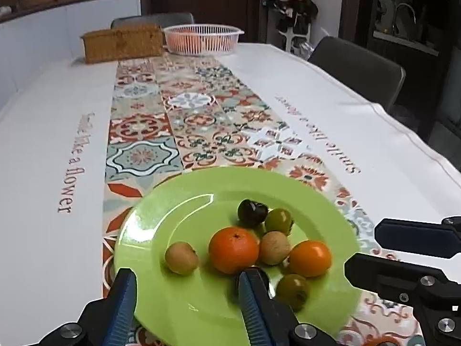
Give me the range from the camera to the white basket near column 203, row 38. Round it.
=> Around 0.82 metres.
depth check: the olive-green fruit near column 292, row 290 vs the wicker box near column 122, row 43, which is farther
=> The wicker box.
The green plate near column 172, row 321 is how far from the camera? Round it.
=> Around 0.20 metres.
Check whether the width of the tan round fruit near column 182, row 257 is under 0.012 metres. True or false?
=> False.
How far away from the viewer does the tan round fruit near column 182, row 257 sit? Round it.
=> Around 0.23 metres.
